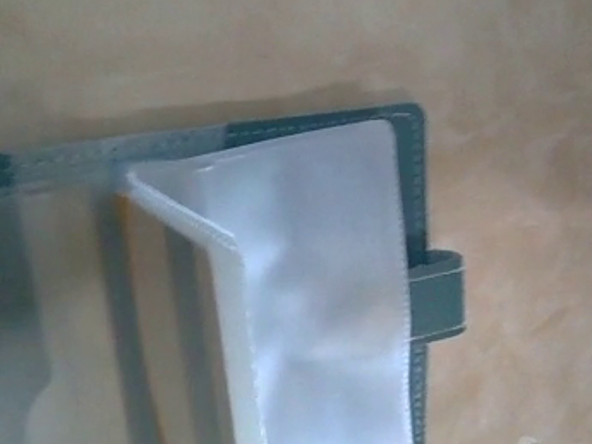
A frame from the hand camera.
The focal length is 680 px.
**Question:** Answer this for the image: the spot at (194, 191) closer to the camera than the spot at (421, 50)?
**Answer:** Yes

**Question:** Would the spot at (476, 419) be more than 9cm from the camera in this shot?
**Answer:** Yes

**Question:** Which has the larger distance to the camera, the spot at (2, 263) or the spot at (383, 124)?
**Answer:** My answer is the spot at (383, 124).

